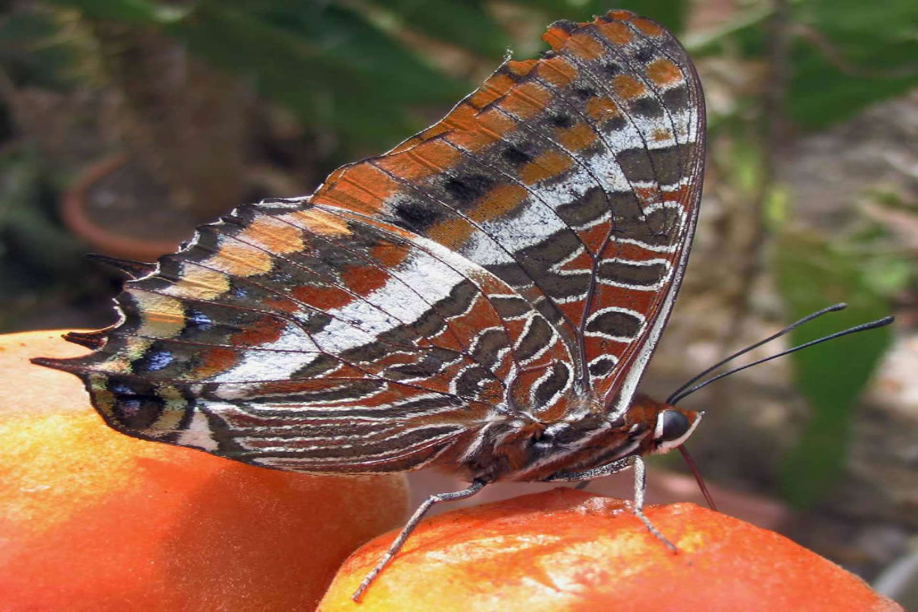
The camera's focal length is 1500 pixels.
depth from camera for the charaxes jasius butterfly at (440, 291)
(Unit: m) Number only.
0.125
